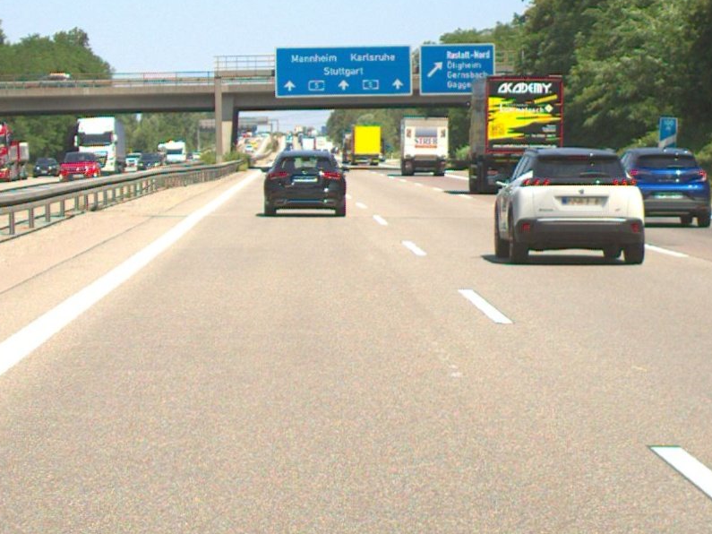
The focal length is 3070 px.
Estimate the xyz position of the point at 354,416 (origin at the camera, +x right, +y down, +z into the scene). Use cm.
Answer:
(-1, 84, 1740)

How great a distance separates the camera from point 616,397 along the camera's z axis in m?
18.6

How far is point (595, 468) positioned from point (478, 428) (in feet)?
6.67

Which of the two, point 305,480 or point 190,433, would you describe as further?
point 190,433

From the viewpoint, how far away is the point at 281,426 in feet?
54.8

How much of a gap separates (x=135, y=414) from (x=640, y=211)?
21851 mm

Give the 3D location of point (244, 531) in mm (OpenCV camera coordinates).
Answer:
(-441, 1036, 12123)

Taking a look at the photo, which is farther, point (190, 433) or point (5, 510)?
point (190, 433)

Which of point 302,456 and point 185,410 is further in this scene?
point 185,410

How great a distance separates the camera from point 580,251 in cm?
3893

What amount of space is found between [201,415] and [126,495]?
12.9ft

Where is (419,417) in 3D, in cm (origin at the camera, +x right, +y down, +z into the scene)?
(36, 84, 1732)

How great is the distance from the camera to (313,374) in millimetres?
20135

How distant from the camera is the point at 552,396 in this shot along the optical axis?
18.7 metres

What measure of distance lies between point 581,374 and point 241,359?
2.59 m

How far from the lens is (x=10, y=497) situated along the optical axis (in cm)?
1336

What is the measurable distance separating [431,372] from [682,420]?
146 inches

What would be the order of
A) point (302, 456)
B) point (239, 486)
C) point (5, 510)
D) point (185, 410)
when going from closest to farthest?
point (5, 510) → point (239, 486) → point (302, 456) → point (185, 410)

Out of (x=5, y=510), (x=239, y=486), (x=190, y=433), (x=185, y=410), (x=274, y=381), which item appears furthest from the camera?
(x=274, y=381)

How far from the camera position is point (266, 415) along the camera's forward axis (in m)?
17.3

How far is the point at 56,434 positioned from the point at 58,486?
2295mm

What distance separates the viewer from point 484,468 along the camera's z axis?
1458cm

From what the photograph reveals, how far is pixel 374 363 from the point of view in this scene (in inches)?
834
